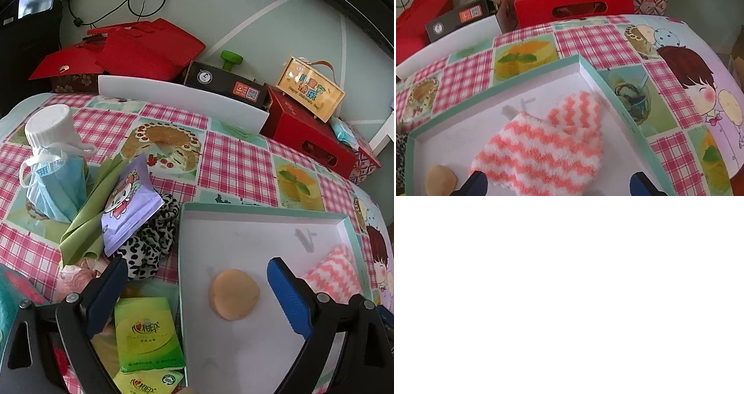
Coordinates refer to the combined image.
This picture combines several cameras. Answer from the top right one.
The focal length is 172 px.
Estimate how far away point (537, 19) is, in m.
0.38
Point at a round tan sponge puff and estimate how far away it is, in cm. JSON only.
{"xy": [440, 183], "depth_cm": 16.2}
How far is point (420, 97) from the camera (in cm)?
28.0
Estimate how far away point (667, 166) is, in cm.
15.8
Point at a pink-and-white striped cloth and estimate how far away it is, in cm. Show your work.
Location: (542, 154)
Endpoints: (511, 120), (597, 172)
Span in the image = sqrt((597 - 511)^2 + (172 - 120)^2) = 100 px
Real span ≈ 9.0 cm
Depth = focal length * real span / span in the image = 172 * 9.0 / 100 = 15.5 cm
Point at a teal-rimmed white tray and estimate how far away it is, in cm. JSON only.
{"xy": [621, 109], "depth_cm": 17.1}
